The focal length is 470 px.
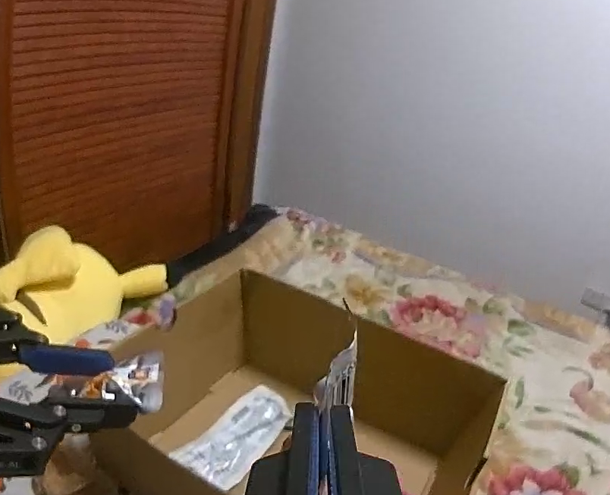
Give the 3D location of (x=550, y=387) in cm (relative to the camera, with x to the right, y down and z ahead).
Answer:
(59.8, 33.0, 98.8)

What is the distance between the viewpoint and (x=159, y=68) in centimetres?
103.3

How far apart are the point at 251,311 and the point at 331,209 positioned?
6.242 ft

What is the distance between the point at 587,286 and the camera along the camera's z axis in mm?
1840

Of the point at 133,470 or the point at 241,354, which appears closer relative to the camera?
the point at 133,470

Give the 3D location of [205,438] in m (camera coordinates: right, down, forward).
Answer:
(-0.099, 0.186, 0.424)

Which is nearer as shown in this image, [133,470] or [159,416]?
[133,470]

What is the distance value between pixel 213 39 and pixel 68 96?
1.514 ft

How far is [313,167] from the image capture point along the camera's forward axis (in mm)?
2363

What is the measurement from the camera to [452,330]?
1.162 m

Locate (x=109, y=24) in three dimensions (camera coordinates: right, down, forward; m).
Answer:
(-0.415, -0.484, 0.858)

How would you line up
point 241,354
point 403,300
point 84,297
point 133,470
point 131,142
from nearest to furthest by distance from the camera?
point 133,470 → point 241,354 → point 84,297 → point 131,142 → point 403,300

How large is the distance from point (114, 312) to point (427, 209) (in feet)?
5.350

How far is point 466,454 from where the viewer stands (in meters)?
0.364

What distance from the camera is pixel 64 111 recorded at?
33.19 inches

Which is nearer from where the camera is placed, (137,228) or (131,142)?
(131,142)

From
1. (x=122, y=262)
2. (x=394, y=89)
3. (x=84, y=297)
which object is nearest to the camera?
(x=84, y=297)

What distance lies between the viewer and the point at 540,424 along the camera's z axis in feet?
2.844

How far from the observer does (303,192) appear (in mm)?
2441

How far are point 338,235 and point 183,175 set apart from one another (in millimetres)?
516

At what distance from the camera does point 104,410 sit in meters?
0.219

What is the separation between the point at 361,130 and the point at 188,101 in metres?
1.159

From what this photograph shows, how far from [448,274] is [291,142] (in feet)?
4.131
